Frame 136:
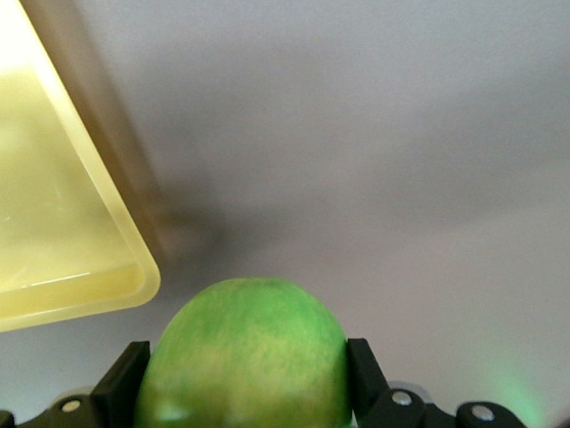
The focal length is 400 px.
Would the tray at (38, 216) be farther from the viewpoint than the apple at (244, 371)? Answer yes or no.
yes

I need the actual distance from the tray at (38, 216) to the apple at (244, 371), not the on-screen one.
11.1 inches

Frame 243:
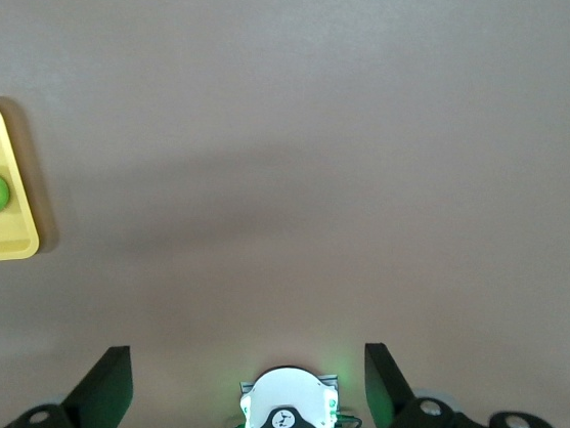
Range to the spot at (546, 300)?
27.6 inches

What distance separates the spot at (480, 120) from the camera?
23.6 inches

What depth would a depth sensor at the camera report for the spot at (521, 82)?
22.9 inches

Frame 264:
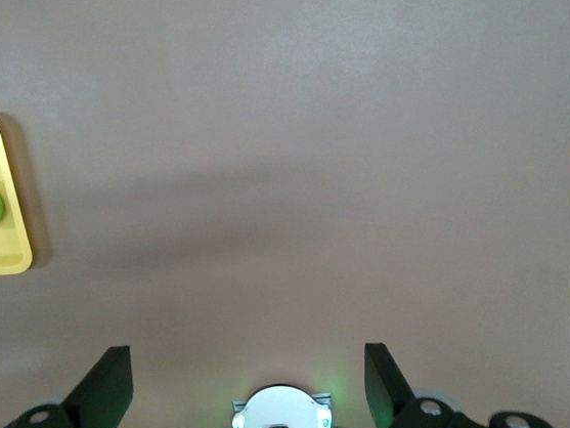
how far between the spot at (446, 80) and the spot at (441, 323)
16.2 inches

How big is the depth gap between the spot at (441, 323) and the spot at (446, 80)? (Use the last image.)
4.6 inches

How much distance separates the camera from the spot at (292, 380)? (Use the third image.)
29.3 inches

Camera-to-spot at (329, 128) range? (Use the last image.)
24.1 inches

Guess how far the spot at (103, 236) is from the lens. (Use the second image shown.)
26.4 inches

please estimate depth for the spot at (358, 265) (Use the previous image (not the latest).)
26.9 inches

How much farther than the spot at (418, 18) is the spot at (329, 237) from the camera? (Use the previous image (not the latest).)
4.3 inches

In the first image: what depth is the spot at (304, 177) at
11.9 inches

